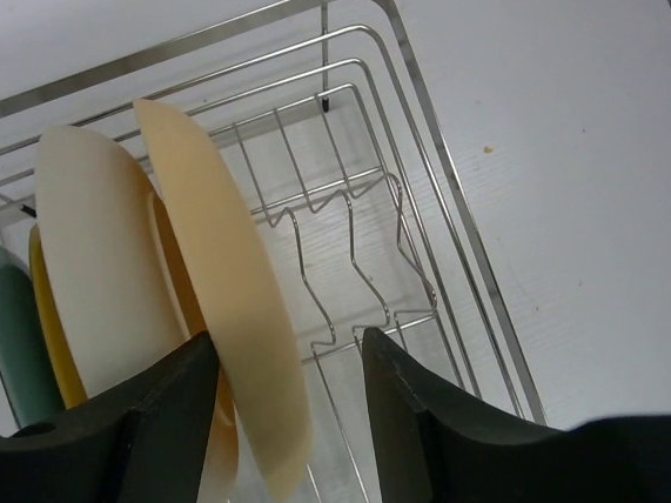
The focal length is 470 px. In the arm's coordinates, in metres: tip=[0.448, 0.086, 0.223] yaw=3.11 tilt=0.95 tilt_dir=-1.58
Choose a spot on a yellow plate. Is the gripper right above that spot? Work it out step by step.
Yellow plate: at (227, 262)
Going straight down, the gripper lands at: (291, 337)
Offset right in the image ≈ -0.020 m
Offset up in the image ≈ 0.024 m
Image right, in the arm's axes = (cos(yaw), sin(yaw)) = (cos(3.11), sin(3.11)) = (-1.000, 0.032)
Image up, in the arm's axes = (-sin(yaw), cos(yaw)) = (-0.032, -1.000)
Move = offset right * image right + offset up * image up = -0.020 * (-1.000, 0.032) + 0.024 * (-0.032, -1.000) = (0.019, -0.025) m
New position = tip + move = (0.448, 0.086) + (0.019, -0.025) = (0.467, 0.061) m
Length of the move = sqrt(0.019^2 + (-0.025)^2) = 0.031 m
Lined up (within 0.02 m)? 0.031 >= 0.02, so no
